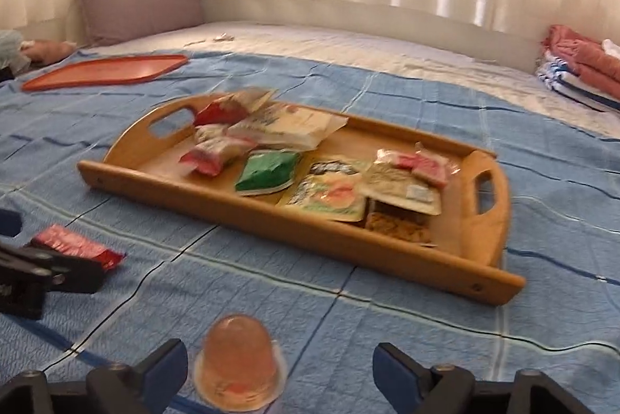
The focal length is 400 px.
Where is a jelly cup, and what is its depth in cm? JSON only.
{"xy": [242, 361], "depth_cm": 17.1}
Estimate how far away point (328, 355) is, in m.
0.204
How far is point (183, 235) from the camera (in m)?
0.281
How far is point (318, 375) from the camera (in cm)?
19.2
